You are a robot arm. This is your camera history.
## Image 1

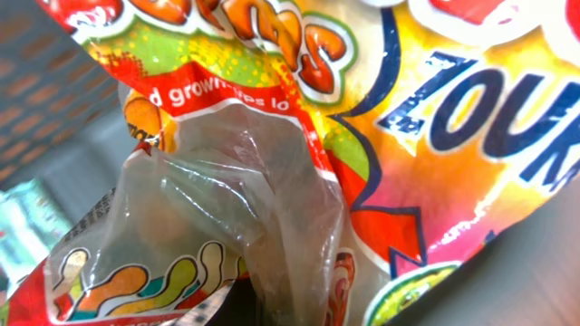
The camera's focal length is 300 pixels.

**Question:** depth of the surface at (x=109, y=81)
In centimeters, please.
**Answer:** 28.9

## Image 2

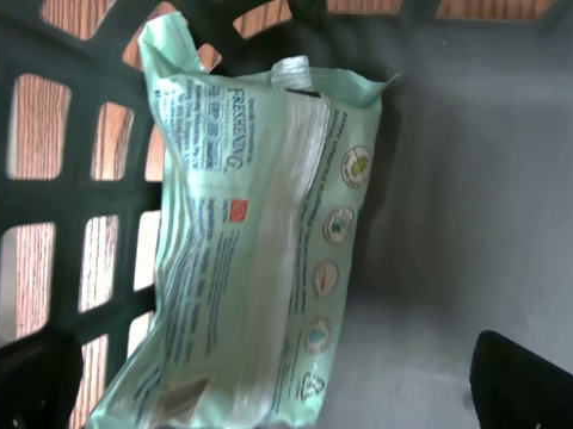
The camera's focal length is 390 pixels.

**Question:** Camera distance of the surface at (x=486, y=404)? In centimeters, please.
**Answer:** 9.1

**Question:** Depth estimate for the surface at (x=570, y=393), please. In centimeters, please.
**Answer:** 6.7

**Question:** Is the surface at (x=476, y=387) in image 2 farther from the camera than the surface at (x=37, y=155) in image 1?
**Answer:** nope

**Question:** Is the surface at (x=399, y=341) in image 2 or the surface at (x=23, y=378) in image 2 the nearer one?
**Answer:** surface at (x=23, y=378) in image 2

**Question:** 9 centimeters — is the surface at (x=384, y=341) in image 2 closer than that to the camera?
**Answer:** nope

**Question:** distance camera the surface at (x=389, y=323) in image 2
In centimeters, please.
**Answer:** 14.6

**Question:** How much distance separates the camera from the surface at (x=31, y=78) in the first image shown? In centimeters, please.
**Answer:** 22.9

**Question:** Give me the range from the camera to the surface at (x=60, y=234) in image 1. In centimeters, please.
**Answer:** 32.0

